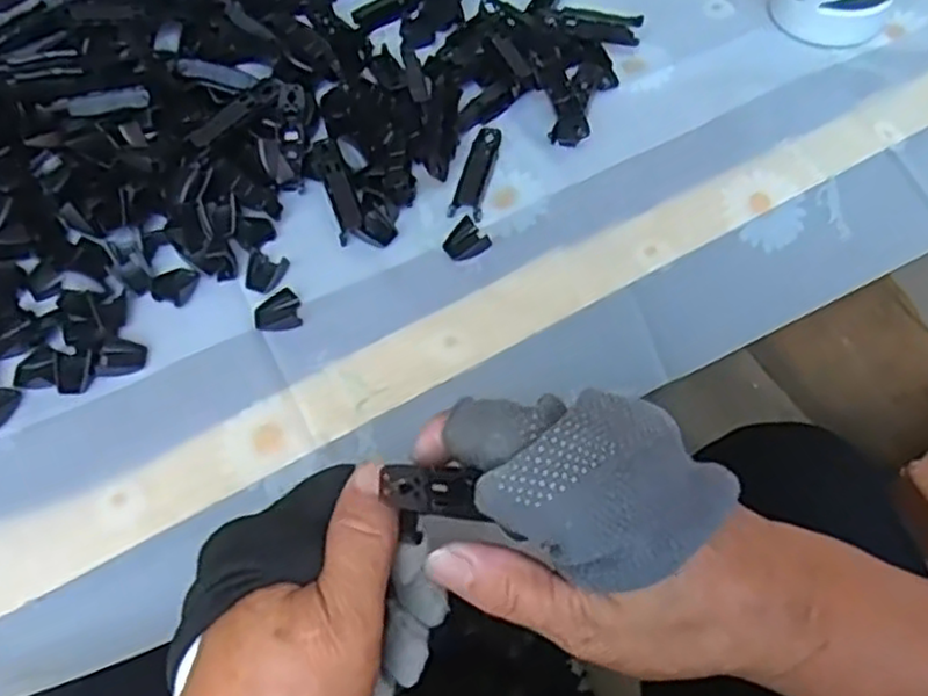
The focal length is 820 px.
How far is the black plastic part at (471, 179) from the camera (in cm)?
46.7
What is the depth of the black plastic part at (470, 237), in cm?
44.0
